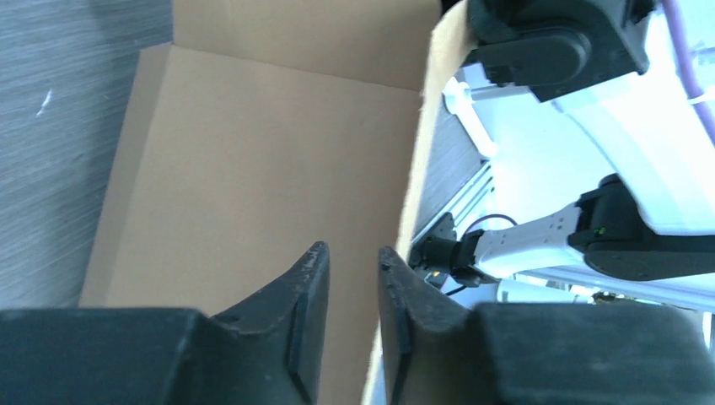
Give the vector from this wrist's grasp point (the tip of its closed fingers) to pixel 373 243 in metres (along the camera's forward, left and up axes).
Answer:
(0.066, -0.012, -0.005)

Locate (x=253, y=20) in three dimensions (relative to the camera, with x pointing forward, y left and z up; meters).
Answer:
(0.230, 0.066, 0.117)

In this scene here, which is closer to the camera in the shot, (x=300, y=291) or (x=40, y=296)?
(x=300, y=291)

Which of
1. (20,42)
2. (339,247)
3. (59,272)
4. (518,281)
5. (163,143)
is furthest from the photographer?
(518,281)

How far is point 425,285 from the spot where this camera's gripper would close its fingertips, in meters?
0.058

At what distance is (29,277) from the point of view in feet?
0.936

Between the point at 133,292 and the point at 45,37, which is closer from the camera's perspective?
the point at 133,292

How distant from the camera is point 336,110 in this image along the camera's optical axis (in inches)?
9.36

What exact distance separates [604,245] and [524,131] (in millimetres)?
496

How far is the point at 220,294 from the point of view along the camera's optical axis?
0.759 feet

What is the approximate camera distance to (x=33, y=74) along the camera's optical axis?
0.912ft

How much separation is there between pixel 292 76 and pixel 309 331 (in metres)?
0.196

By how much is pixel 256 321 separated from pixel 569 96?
236 millimetres

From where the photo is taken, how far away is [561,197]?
80.7cm

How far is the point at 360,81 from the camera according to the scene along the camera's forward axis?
24.1 cm

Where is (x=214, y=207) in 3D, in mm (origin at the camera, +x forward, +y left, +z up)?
(237, 93, -1)

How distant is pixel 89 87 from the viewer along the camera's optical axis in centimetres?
30.4

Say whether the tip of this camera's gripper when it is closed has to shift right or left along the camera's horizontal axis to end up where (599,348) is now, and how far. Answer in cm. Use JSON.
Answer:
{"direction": "right", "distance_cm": 2.3}

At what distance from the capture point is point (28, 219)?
28.2 centimetres

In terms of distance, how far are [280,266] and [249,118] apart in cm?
10.1

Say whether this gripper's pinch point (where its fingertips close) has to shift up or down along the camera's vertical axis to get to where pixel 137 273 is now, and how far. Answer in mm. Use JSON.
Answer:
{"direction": "down", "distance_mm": 30}

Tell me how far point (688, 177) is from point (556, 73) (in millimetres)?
143

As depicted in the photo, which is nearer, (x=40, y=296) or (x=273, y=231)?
(x=273, y=231)

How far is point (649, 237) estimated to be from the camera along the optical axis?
31.5 cm

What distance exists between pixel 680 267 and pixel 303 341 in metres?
0.363

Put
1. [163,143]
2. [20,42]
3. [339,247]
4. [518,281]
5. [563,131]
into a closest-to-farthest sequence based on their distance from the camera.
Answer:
[339,247] → [163,143] → [20,42] → [563,131] → [518,281]

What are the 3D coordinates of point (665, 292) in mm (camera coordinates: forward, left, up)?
(673, -577, -163)
